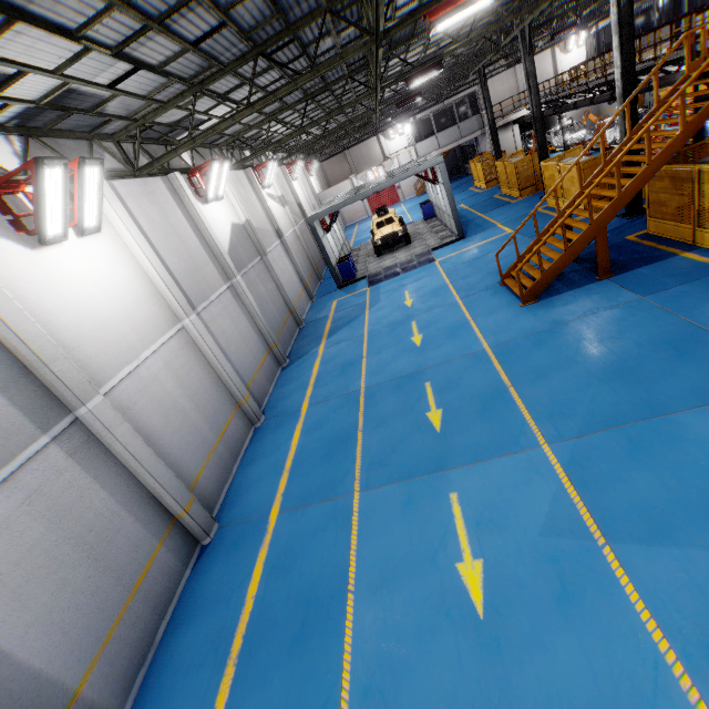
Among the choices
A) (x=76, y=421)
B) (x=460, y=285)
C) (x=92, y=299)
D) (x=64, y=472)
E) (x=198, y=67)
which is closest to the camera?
(x=64, y=472)

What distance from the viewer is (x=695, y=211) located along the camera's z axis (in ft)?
32.5

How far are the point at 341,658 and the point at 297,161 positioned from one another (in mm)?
29135

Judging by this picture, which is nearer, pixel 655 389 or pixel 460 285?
pixel 655 389

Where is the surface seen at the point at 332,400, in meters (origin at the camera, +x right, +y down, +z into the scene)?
(-0.69, 1.46, 11.27)

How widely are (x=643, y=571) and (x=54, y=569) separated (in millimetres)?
8405

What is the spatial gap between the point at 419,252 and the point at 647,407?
16180mm

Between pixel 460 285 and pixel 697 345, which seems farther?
pixel 460 285

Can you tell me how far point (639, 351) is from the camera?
777 centimetres

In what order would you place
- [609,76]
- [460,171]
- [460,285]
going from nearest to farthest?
1. [460,285]
2. [609,76]
3. [460,171]

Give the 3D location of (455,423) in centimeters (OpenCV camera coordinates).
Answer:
(234, 160, 820)

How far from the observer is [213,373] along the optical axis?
10.7 metres

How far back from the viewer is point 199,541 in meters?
8.14

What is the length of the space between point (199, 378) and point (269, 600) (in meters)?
5.97

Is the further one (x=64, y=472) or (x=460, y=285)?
(x=460, y=285)

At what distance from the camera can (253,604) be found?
6.44 meters

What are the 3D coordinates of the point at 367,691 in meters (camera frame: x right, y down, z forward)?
(0.17, 4.47, 4.70)

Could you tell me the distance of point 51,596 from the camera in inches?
209

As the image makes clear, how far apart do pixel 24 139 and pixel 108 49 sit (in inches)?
116

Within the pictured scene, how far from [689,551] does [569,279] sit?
903cm

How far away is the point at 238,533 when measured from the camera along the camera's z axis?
8.06m

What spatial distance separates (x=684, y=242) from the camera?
10.7 metres

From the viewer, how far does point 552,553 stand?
5.18 meters
